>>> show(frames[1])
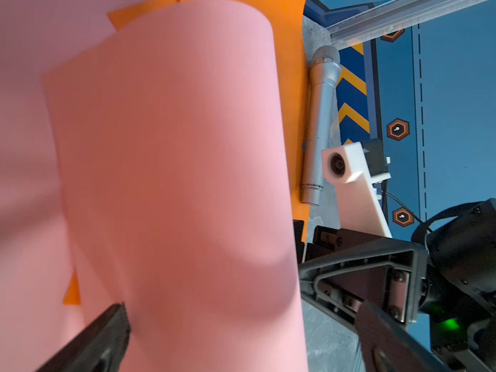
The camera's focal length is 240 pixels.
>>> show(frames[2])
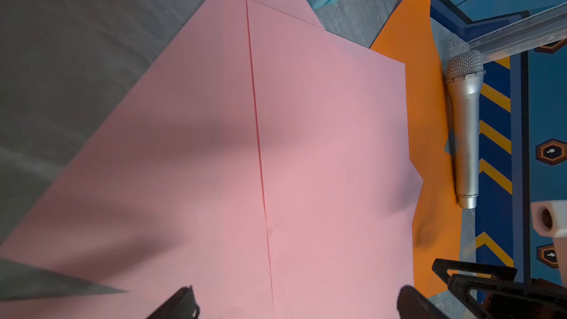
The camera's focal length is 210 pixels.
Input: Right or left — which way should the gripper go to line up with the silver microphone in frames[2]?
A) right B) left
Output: A
